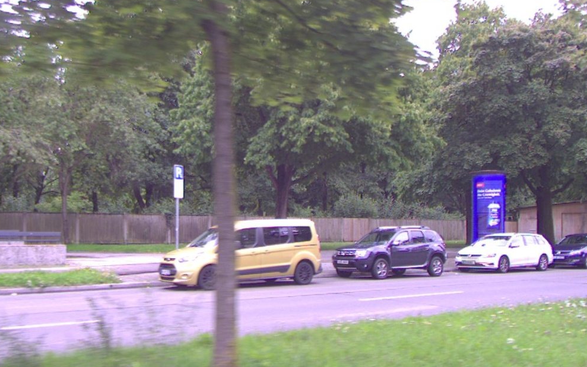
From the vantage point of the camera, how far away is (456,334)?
21.2 ft

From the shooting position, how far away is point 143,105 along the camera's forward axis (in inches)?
1152

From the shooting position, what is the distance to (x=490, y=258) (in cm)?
2268

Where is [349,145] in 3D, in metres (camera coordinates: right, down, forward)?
(2.14, -1.41, 24.00)

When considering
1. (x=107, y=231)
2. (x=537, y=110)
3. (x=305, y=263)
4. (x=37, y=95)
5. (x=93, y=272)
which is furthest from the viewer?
(x=107, y=231)

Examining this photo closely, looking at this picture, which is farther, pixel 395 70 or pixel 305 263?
pixel 305 263

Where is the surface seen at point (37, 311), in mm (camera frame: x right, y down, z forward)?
(-4267, 2046, 9187)

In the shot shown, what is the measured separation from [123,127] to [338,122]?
9301 mm

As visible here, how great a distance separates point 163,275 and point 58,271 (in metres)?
2.82

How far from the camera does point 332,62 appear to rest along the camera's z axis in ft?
13.7

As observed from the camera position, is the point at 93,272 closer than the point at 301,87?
No

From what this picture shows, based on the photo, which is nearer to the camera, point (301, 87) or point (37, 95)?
point (301, 87)

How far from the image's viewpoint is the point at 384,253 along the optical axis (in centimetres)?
1931

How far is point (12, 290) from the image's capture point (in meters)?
13.1

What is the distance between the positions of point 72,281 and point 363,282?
7519 mm

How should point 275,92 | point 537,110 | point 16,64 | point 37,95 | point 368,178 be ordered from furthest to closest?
point 368,178 → point 537,110 → point 37,95 → point 275,92 → point 16,64

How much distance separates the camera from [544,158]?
34.7 m

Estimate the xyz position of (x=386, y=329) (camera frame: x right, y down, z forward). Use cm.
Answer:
(101, 156, 662)

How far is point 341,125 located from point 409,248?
703cm

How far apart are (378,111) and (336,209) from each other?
44.2m

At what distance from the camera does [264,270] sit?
15.9 meters

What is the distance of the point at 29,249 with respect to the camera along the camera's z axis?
17348 millimetres

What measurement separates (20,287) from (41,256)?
433 cm
